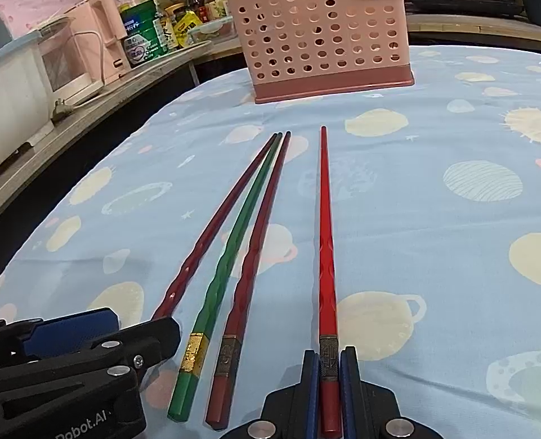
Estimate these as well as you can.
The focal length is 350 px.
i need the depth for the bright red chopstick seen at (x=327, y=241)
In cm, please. 17.1 cm
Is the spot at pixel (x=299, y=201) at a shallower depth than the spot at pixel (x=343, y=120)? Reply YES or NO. YES
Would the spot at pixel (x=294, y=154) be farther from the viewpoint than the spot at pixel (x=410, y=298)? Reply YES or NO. YES
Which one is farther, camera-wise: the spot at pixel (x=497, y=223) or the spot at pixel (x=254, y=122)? The spot at pixel (x=254, y=122)
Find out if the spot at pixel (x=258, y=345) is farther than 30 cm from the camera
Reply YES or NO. NO
